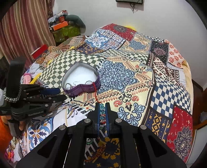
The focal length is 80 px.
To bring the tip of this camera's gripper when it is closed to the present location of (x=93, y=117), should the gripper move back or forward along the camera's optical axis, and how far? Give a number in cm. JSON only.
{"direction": "back", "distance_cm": 4.6}

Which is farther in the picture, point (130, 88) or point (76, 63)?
point (76, 63)

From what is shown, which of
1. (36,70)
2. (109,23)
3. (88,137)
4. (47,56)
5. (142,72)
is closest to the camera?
(88,137)

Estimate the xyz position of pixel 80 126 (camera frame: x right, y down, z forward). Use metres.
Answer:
(-0.020, 0.040, 0.069)

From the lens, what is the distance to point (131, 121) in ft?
0.424

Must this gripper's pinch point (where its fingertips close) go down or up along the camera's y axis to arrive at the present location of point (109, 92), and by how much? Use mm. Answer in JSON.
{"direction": "up", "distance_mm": 22}

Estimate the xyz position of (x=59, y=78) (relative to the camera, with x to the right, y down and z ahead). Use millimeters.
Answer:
(-138, -23, 242)

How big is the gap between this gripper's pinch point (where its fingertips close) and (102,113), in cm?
2.0

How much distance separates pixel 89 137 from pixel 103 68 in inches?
8.15

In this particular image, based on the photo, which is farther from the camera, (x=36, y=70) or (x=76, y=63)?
(x=36, y=70)

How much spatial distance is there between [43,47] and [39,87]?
3.667 ft

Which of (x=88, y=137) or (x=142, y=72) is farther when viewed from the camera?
(x=142, y=72)

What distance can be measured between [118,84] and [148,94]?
0.081 m

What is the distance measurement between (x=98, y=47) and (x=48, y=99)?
1.161 ft

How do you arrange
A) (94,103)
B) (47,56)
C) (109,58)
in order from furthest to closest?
1. (47,56)
2. (109,58)
3. (94,103)

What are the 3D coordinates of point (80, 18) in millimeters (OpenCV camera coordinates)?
(-392, -1274, 1101)

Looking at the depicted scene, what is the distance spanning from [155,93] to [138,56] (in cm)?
18.2

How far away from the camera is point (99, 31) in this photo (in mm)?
446

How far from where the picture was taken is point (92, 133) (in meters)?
0.065

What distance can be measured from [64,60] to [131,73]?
0.798ft

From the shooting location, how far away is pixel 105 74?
231mm

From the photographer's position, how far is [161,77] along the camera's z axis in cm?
23.1

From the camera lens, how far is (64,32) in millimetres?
1114

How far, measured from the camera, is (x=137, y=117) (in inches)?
5.29

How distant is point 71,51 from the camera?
31.6cm

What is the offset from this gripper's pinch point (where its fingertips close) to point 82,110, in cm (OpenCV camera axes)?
(-3.7, 1.2, 1.5)

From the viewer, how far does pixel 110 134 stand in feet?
0.207
